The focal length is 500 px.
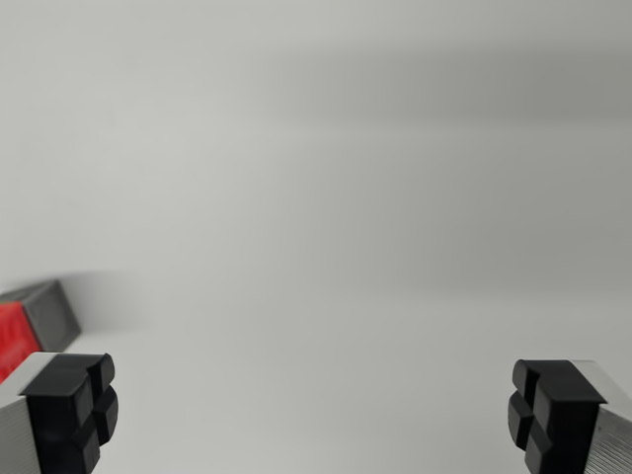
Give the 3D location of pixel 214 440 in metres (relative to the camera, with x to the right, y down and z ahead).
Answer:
(-0.103, 0.191, 0.475)

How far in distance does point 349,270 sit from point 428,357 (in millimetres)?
110

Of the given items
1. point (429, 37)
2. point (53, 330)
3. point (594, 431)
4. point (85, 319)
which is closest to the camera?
point (594, 431)

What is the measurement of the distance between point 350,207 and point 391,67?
11.2cm

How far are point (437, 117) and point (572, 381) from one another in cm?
31.8

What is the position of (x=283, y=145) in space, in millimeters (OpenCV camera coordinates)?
(-32, -74, 395)

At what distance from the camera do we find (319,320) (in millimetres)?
439

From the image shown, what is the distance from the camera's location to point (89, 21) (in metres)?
0.371

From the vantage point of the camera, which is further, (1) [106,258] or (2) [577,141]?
(1) [106,258]

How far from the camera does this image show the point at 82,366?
10.0 cm

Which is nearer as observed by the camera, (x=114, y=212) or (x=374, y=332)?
(x=114, y=212)

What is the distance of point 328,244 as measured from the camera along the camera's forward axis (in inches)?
16.48

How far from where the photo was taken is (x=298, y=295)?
1.418ft

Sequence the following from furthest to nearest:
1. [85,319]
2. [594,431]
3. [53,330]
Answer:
[85,319], [53,330], [594,431]

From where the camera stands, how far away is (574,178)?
0.401 meters

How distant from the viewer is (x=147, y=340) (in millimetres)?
445

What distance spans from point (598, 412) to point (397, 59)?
0.331 m

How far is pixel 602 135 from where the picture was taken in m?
0.392

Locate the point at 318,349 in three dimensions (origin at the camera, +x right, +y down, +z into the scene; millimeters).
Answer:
(-5, 99, 447)

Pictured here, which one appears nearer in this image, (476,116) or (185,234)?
(476,116)

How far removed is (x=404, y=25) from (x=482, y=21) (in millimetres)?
57

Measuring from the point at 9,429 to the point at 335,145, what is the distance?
33.3cm

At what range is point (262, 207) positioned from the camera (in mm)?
410
